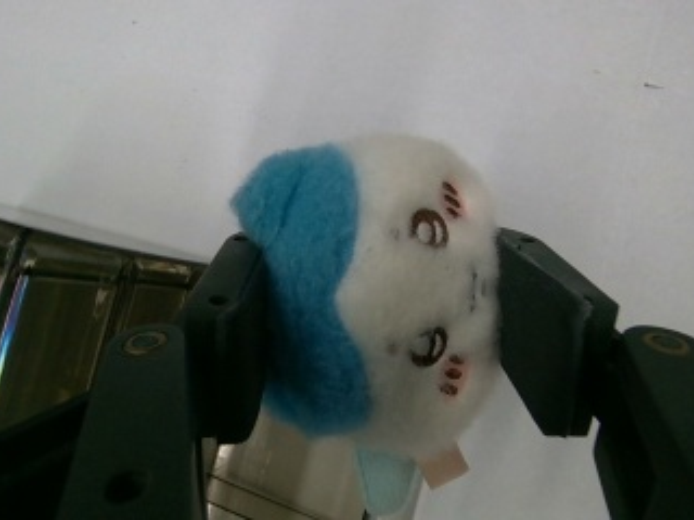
The difference in camera distance, the spot at pixel 252,144 minus the small white plush toy near 378,297, is 13cm.
The difference in camera distance, the spot at pixel 90,137 minus the spot at pixel 593,310, is 15cm.
The difference in camera distance, the spot at pixel 460,497 minus the spot at pixel 217,280, is 9cm.
The difference in camera distance, the spot at pixel 478,462 minus the spot at pixel 686,473, is 12cm.
The distance separating the spot at pixel 478,462 and the spot at pixel 217,280 is roughly 13cm.
The vector from the small white plush toy near 378,297 to the spot at pixel 593,310 has a length of 3cm.
The vector from the spot at pixel 90,137 to the spot at pixel 252,144 has a length of 8cm.
